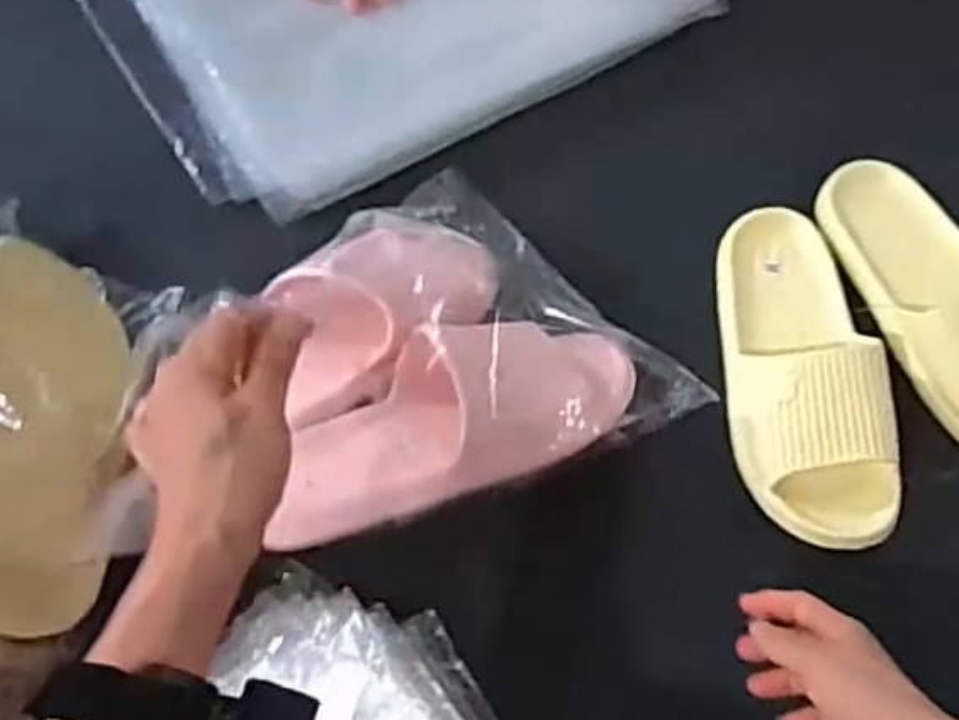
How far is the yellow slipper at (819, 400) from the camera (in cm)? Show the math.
Edge pixels: (789, 208), (826, 550)
Actual span across the view: about 23.3 cm
Apparent span = sqrt((826 - 789)^2 + (550 - 208)^2) = 344 px
Focal length: about 1010 px
Distance = focal length * actual span / apparent span = 1010 * 23.3 / 344 = 68.4 cm
